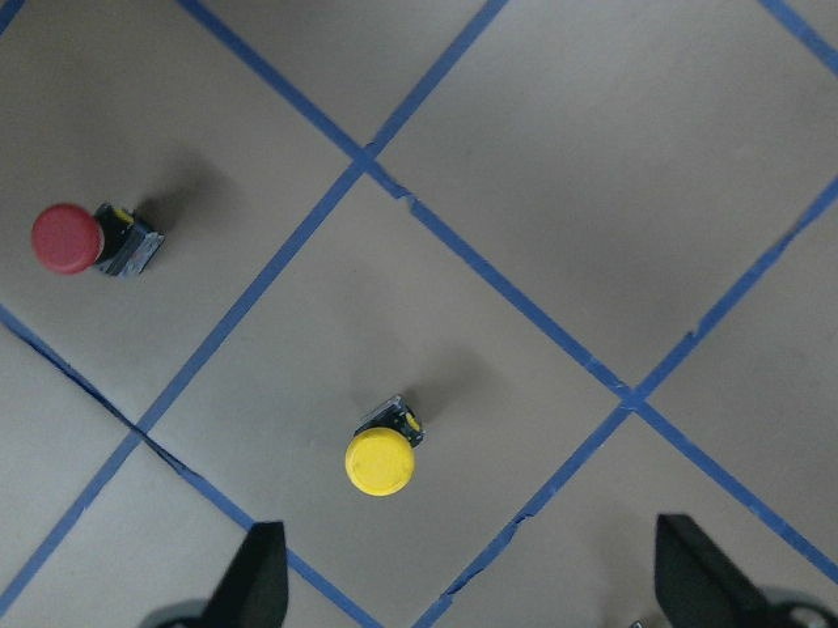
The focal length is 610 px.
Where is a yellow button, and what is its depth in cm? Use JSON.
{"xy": [380, 454], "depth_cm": 33.9}
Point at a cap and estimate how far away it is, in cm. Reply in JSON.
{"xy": [68, 241], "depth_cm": 33.4}
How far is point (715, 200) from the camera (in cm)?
39.2
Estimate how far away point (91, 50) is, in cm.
39.7
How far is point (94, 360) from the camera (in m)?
0.420
